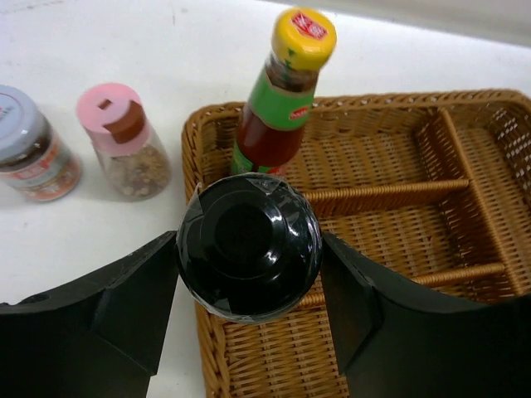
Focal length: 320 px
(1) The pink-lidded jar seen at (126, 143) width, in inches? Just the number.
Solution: 1.9
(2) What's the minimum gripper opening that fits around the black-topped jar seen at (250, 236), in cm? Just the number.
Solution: 5.4
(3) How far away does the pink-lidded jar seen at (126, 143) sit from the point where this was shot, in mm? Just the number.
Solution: 245
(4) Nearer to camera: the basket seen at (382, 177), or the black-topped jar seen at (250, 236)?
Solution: black-topped jar
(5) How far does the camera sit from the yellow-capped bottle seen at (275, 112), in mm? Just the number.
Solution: 201
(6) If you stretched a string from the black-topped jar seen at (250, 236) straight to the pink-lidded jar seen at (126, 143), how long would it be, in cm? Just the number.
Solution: 17.2
